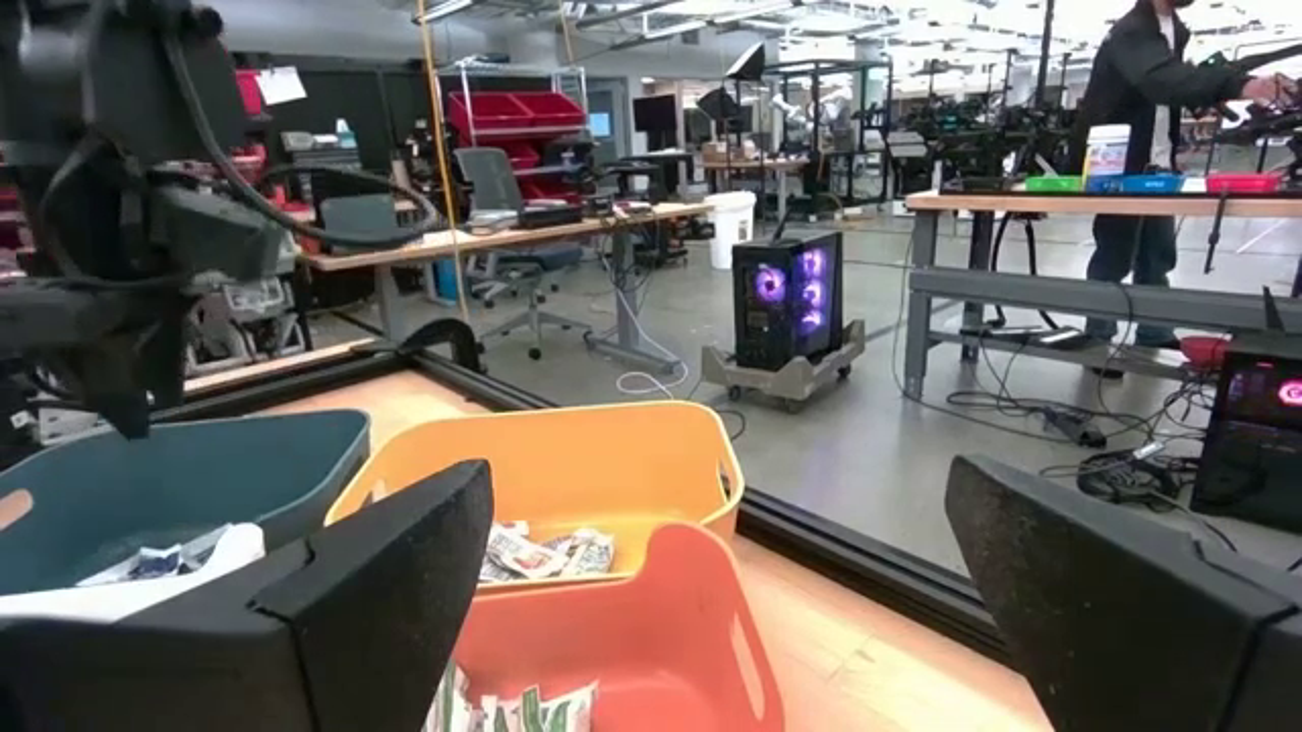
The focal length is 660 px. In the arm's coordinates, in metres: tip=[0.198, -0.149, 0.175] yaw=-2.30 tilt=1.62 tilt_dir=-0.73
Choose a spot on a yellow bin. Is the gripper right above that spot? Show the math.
Yellow bin: at (617, 468)
Spot straight below the gripper: below the picture
Gap right in the picture ≈ -0.045 m
Gap up in the picture ≈ 0.304 m
Picture right, in the arm's axes = (cos(yaw), sin(yaw)) = (cos(-2.30), sin(-2.30)) = (-0.666, -0.746)
Picture up, in the arm's axes = (-sin(yaw), cos(yaw)) = (0.746, -0.666)
Move = gap right · picture right + gap up · picture up = -0.045 · (-0.666, -0.746) + 0.304 · (0.746, -0.666) = (0.257, -0.169) m
New position = tip + move = (0.198, -0.149) + (0.257, -0.169) = (0.455, -0.318) m
Length of the move = √(0.257² + (-0.169)²) = 0.308 m
Lined up (within 0.02 m)? 0.308 ≥ 0.02, so no
